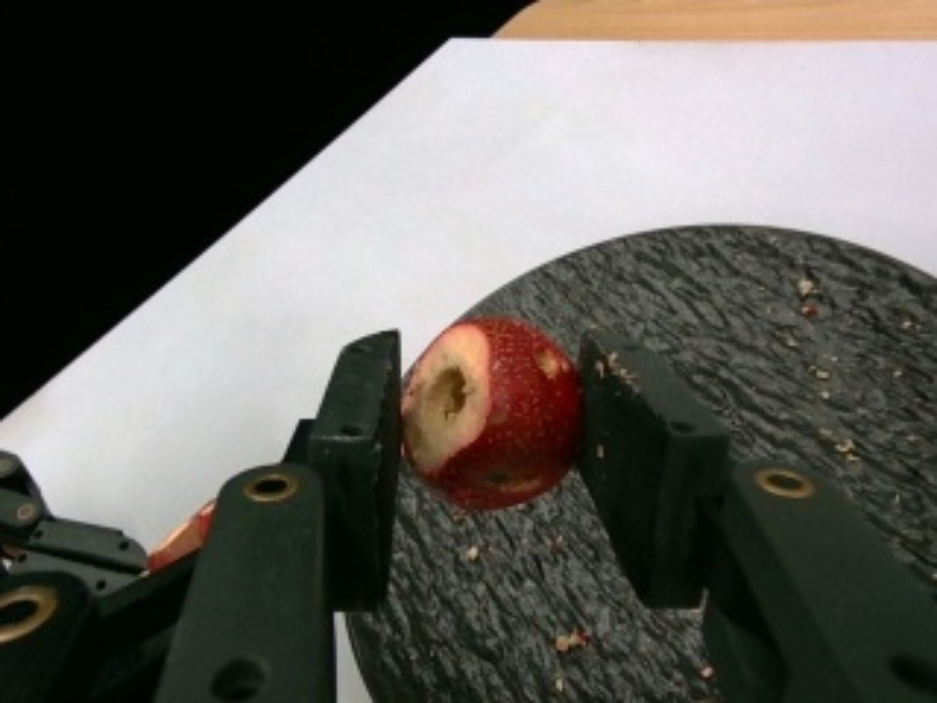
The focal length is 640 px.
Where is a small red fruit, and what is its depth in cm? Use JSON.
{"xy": [490, 388], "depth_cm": 9.1}
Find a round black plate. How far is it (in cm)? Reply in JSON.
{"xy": [868, 361], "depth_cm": 18.8}
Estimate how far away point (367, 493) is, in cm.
7.6
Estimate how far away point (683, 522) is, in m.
0.075
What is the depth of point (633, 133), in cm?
34.8
